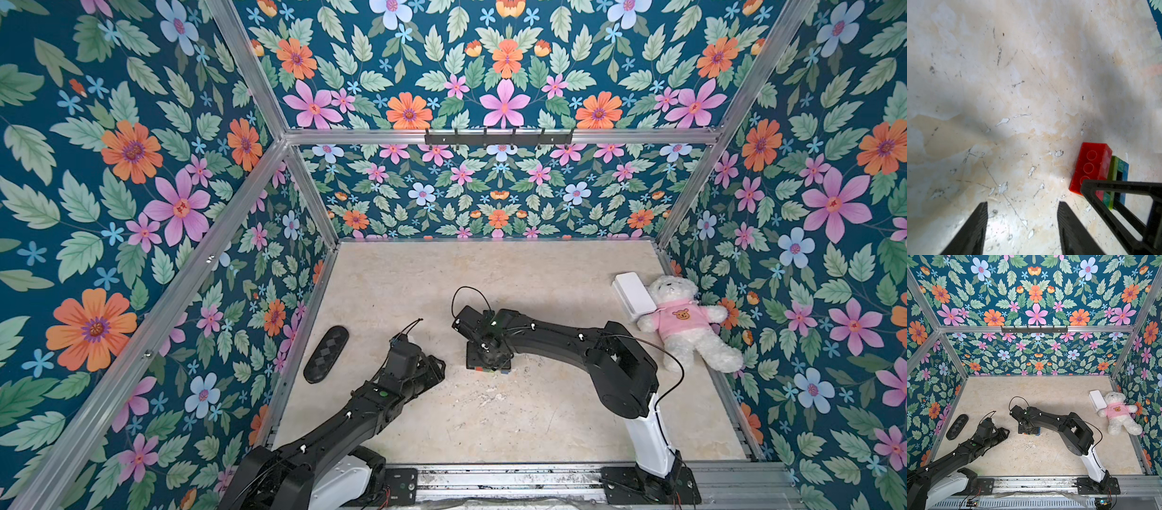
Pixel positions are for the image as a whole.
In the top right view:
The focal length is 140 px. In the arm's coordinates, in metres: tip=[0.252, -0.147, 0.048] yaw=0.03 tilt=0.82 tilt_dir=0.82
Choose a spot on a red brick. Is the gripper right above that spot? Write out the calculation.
Red brick: at (1090, 168)
Spot straight below the gripper: (999, 192)
Gap right in the picture ≈ 0.111 m
Gap up in the picture ≈ 0.011 m
Picture right, in the arm's axes = (cos(yaw), sin(yaw)) = (cos(0.03), sin(0.03)) = (1.000, 0.030)
Picture up, in the arm's axes = (-sin(yaw), cos(yaw)) = (-0.030, 1.000)
Move = gap right × picture right + gap up × picture up = 0.111 × (1.000, 0.030) + 0.011 × (-0.030, 1.000) = (0.111, 0.014) m
Target = tip + move = (0.252, -0.147) + (0.111, 0.014) = (0.363, -0.133) m
Distance to move = √(0.111² + 0.014²) = 0.112 m
Lined up (within 0.02 m)? 0.112 ≥ 0.02, so no
